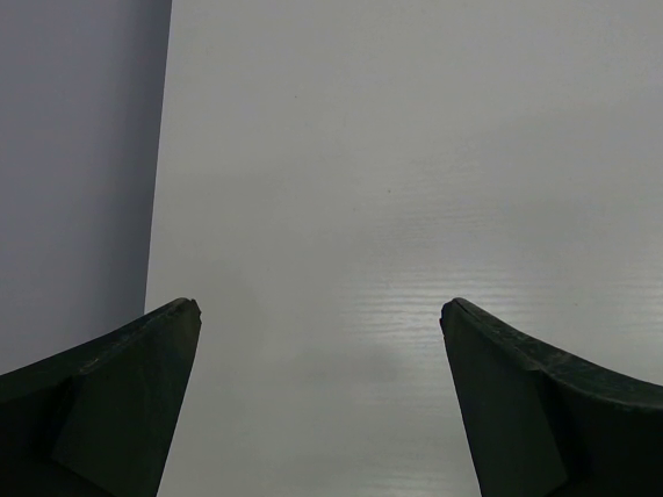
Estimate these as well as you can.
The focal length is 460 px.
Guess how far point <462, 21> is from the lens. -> 288 mm.
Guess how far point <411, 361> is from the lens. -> 253 mm.
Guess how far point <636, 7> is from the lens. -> 254 mm.
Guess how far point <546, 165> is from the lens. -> 252 mm.
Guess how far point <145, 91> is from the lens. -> 362 mm.
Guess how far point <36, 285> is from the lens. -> 347 mm.
